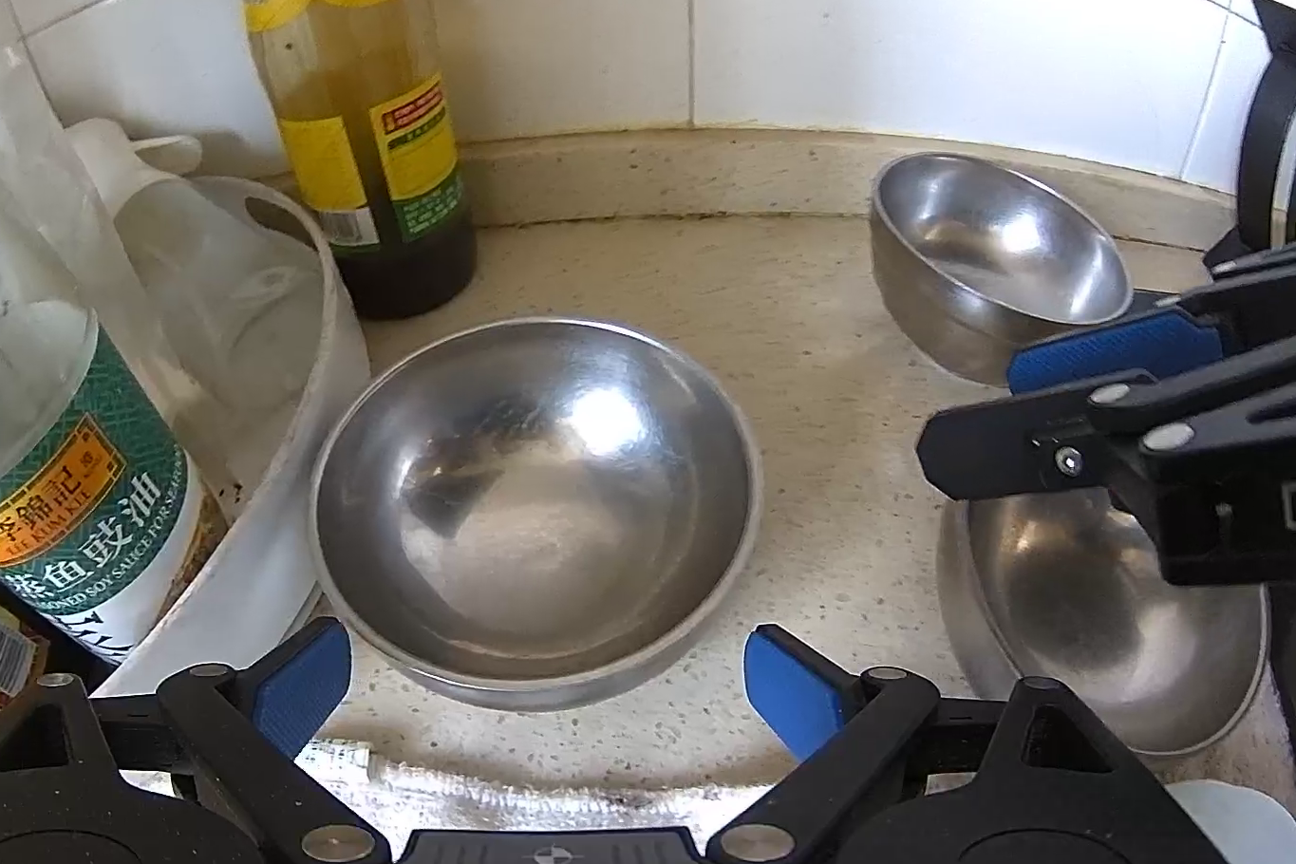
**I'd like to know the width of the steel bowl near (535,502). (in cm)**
Maybe 10.7 cm.

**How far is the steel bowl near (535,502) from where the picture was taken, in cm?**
Roughly 18.8 cm.

